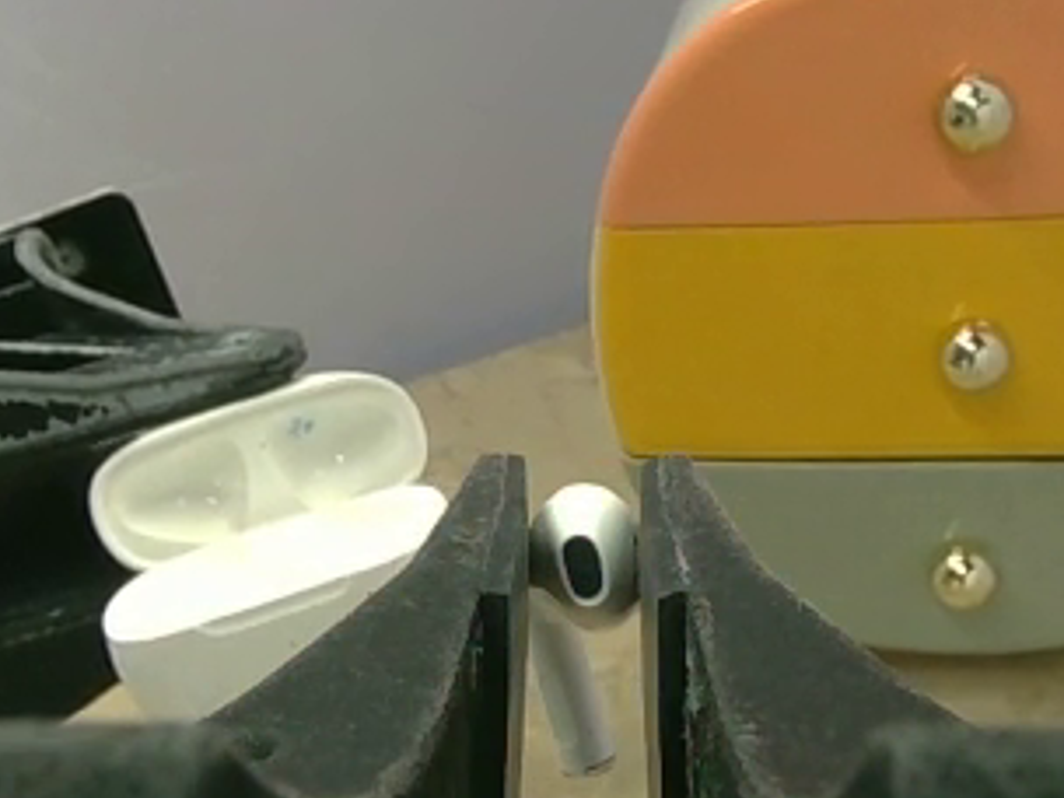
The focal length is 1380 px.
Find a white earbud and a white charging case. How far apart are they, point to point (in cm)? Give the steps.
White earbud: at (586, 526), depth ≈ 14.4 cm
White charging case: at (260, 512), depth ≈ 19.3 cm
Difference across the image ≈ 4.6 cm
Depth difference = 19.3 - 14.4 = 4.9 cm
Total distance = √(difference across the image² + depth difference²) = √(4.6² + 4.9²) = 6.7 cm
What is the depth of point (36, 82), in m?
0.618
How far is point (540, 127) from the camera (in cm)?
74.5
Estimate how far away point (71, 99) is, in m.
0.628
